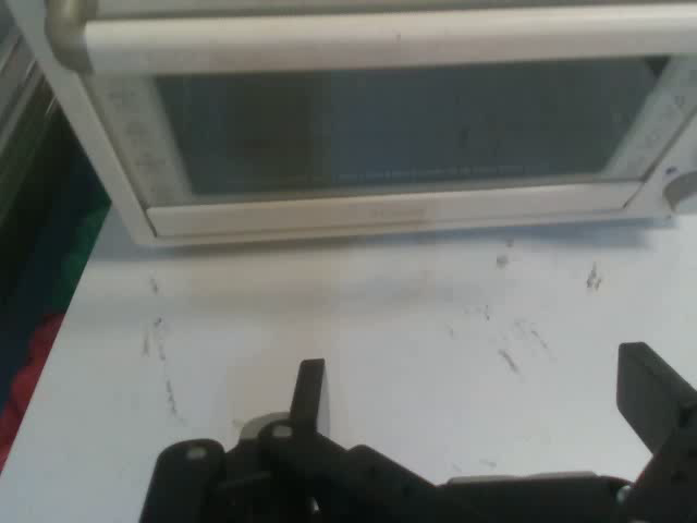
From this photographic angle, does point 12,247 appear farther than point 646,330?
Yes

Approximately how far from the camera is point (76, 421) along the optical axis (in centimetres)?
50.6

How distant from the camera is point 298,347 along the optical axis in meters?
0.540

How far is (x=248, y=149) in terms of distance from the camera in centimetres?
46.9

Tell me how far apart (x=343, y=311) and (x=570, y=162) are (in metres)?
0.217

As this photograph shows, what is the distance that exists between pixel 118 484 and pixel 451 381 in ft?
0.864

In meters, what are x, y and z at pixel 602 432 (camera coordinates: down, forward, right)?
(0.133, 0.516, 0.197)

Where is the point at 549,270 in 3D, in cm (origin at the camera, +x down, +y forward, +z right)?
(0.9, 58.0, 17.6)

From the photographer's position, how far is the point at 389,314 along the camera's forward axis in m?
0.556

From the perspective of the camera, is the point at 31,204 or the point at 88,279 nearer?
the point at 88,279

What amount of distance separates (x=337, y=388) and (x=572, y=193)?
9.71 inches

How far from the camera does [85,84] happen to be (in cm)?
37.9

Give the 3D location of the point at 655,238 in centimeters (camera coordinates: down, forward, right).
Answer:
(-2.0, 59.9, 27.6)

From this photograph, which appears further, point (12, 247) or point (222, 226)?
point (12, 247)

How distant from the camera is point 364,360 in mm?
537

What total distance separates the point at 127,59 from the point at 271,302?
0.293 metres

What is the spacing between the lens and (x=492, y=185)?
53.5 cm

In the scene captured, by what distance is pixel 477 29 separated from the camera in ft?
0.988

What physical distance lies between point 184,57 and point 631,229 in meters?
0.454

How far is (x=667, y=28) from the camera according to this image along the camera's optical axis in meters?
0.313

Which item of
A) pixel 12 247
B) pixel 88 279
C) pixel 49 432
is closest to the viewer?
pixel 49 432

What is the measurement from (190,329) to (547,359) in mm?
294

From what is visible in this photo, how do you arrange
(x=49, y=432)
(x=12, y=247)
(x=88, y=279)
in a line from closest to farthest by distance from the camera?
1. (x=49, y=432)
2. (x=88, y=279)
3. (x=12, y=247)
